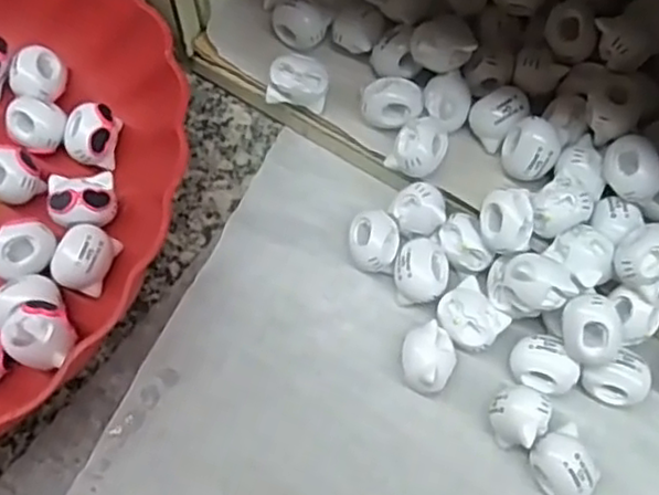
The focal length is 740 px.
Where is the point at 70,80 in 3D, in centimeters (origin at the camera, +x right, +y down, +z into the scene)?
(-12.1, -7.8, 35.1)

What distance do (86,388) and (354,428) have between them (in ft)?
0.344

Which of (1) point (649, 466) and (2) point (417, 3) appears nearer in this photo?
(1) point (649, 466)

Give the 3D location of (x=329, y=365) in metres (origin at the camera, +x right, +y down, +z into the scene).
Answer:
(0.000, 0.046, 0.291)

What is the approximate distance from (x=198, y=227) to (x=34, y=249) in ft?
0.211

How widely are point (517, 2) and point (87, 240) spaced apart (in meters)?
0.203

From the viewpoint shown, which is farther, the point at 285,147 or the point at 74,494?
the point at 285,147

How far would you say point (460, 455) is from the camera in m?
0.275

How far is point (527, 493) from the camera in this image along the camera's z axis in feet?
0.885

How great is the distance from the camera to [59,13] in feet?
1.150

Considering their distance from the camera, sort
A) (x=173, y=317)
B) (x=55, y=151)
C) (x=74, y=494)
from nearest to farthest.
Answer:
(x=74, y=494) < (x=173, y=317) < (x=55, y=151)

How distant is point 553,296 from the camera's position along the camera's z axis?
0.268 m

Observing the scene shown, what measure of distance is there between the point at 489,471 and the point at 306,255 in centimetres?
11.2

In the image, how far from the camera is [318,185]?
32.1cm

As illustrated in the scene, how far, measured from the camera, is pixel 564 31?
306 mm

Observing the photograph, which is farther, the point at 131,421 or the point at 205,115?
the point at 205,115

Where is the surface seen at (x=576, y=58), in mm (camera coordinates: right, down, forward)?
(104, -80, 303)

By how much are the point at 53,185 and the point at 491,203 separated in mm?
177

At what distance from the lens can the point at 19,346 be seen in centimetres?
26.6

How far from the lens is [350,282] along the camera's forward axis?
30.4cm

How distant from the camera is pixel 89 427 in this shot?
28.4cm

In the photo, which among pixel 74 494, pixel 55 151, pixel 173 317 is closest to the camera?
pixel 74 494

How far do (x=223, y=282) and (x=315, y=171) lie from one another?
0.063 metres
